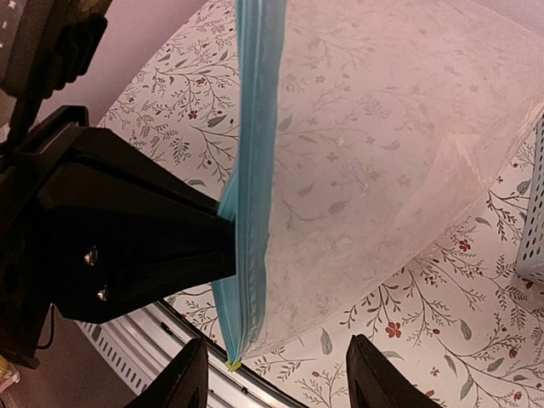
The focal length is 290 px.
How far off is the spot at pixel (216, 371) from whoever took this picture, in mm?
297 millimetres

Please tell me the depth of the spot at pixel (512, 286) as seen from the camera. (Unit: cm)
24.1 centimetres

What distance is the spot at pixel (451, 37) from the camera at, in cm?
37.3 centimetres

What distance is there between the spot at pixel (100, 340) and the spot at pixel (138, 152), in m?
0.392 metres

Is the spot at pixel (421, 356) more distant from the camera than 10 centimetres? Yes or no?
Yes

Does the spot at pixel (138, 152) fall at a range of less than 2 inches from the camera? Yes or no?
No

